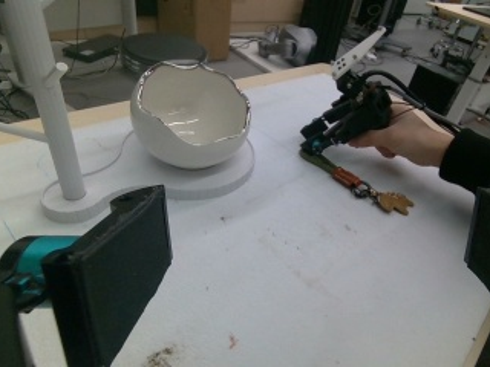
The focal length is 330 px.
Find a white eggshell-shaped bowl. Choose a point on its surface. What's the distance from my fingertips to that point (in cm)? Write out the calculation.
Where the fingertips would meet: at (313, 205), depth ≈ 11.4 cm
White eggshell-shaped bowl: at (190, 107), depth ≈ 42.8 cm
Forward = object depth − fingertip depth = 42.8 − 11.4 = 31.4 cm
Right of the fingertips ≈ -13.1 cm
Down from the fingertips ≈ -10.5 cm
Total distance = √(forward² + right² + down²) = √(31.4² + (-13.1)² + (-10.5)²) = 35.6 cm
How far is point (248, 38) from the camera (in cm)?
297.4
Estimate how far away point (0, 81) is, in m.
1.589
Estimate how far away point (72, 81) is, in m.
1.836
